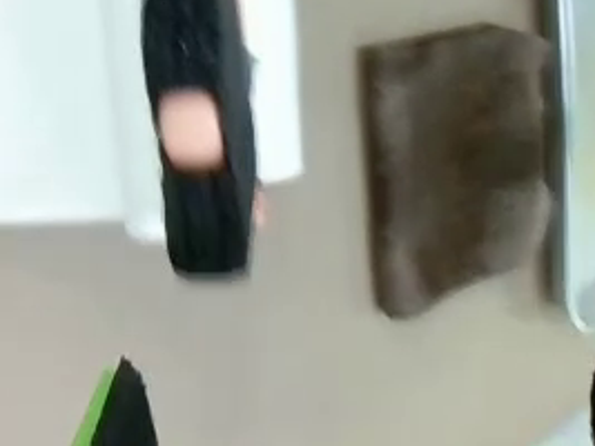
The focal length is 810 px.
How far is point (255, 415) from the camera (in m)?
0.421
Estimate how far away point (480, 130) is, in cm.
50.5
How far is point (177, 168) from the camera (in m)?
0.203
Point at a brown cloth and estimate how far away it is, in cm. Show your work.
Position in the image: (453, 123)
Opposite edges: (452, 29), (467, 285)
Size in the image = √((467 - 452)² + (285 - 29)²) = 256 px
True size ≈ 16.5 cm
Distance from the camera = focal length × true size / size in the image = 810 × 16.5 / 256 = 52.2 cm
